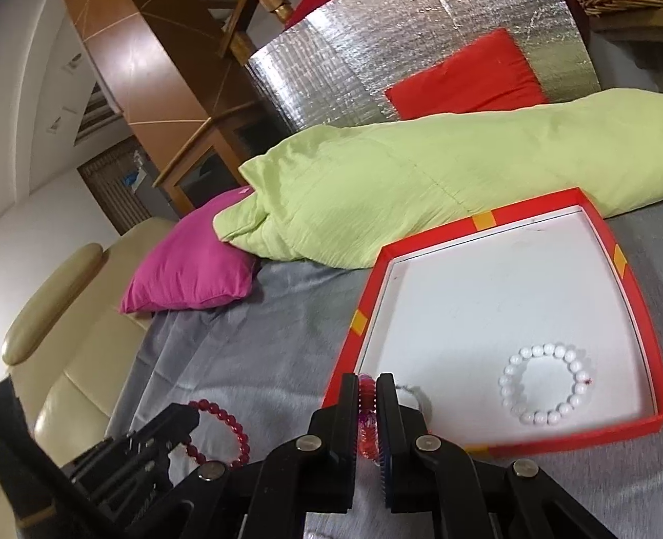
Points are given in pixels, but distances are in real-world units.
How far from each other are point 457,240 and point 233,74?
106.8cm

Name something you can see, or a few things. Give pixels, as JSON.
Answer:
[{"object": "translucent pink bead bracelet", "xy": [368, 423]}, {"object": "white bead bracelet", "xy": [545, 383]}]

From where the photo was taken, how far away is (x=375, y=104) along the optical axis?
88.1cm

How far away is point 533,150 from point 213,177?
0.997 meters

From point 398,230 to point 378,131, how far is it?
16.9 centimetres

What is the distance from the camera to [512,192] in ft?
1.021

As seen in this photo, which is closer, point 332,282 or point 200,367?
point 332,282

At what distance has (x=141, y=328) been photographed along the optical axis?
0.720 meters

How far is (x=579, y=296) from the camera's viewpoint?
0.199 metres

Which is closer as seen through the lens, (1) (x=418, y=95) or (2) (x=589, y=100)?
(2) (x=589, y=100)

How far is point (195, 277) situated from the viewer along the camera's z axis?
633 mm

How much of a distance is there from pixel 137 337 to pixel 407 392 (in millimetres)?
738

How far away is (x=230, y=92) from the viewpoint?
946mm

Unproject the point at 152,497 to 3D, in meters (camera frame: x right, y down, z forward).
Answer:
(-0.099, 0.114, 0.113)

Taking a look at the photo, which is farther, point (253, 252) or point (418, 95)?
point (418, 95)

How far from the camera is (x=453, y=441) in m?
0.185

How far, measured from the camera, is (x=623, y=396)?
0.121 meters

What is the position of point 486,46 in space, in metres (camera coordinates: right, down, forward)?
(0.382, -0.605, 0.604)
